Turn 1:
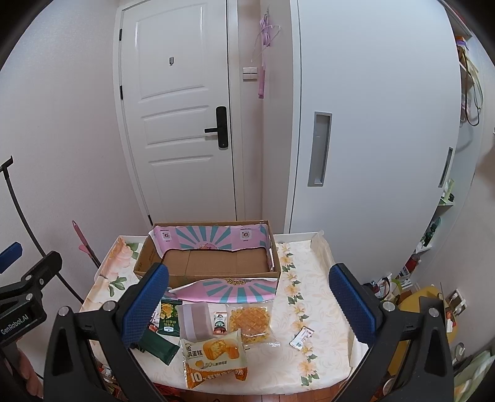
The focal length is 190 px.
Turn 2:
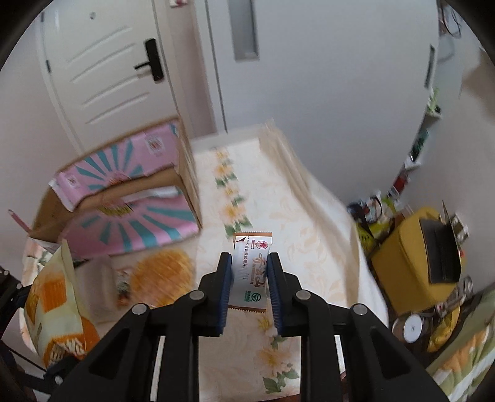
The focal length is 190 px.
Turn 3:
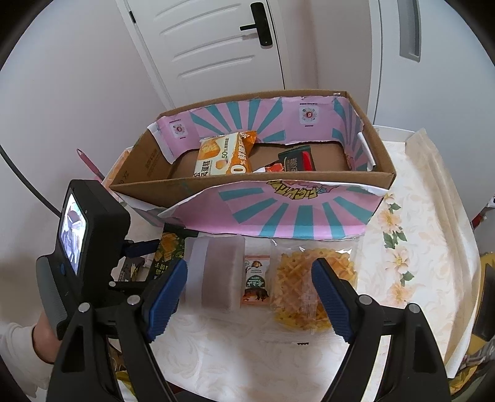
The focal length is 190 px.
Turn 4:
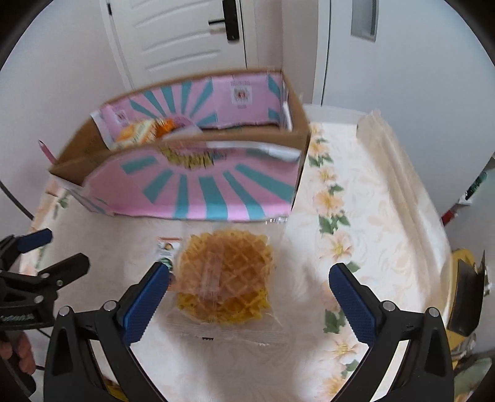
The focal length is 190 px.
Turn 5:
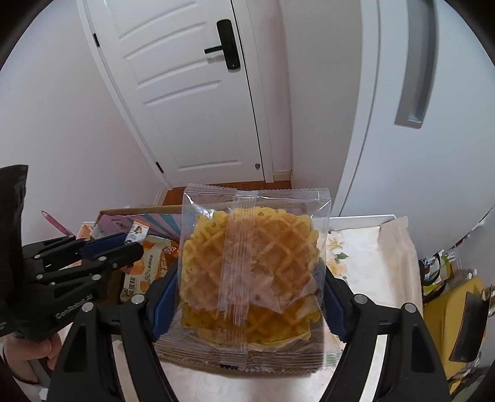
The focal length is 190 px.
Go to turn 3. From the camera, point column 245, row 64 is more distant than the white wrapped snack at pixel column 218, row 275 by 0.637 m.
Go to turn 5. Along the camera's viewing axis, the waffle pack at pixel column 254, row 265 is 0.096 m out.
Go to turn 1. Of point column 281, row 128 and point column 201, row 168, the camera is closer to point column 281, row 128.
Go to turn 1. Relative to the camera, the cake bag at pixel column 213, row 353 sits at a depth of 0.256 m.
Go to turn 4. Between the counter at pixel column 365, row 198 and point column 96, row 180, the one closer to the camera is point column 96, row 180.
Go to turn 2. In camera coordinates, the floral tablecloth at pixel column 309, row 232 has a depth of 0.241 m.
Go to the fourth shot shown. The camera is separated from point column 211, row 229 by 0.193 m.
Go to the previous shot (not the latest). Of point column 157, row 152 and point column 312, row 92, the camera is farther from point column 312, row 92.
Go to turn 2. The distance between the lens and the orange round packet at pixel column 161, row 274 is 0.193 m.
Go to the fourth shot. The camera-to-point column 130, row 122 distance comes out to 0.267 m.
